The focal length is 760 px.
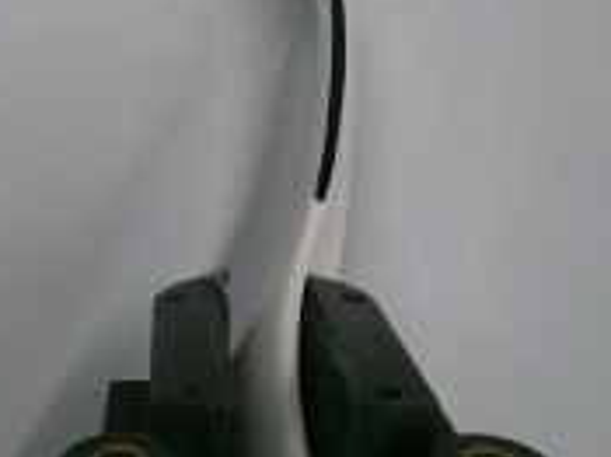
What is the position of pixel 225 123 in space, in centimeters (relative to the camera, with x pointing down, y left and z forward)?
(-1.9, 1.5, 13.9)

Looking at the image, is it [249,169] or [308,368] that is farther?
[249,169]

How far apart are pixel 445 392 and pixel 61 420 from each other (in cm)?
6.2

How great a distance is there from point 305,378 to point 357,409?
18mm

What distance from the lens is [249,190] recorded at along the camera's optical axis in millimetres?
135

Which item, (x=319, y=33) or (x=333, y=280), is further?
(x=319, y=33)

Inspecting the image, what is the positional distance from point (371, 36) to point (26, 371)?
9.0 cm

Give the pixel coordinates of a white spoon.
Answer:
(319, 137)

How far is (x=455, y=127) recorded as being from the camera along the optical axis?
0.146 metres

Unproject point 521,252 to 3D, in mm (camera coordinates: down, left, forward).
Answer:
(5, -37, 138)

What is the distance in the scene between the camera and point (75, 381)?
11.7cm

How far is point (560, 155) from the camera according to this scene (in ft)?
0.482

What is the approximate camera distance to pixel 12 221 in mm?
126

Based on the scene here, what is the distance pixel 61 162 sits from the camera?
0.432 ft

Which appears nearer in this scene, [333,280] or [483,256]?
[333,280]

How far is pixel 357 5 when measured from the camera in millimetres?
154

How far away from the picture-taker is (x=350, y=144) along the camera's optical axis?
139 millimetres
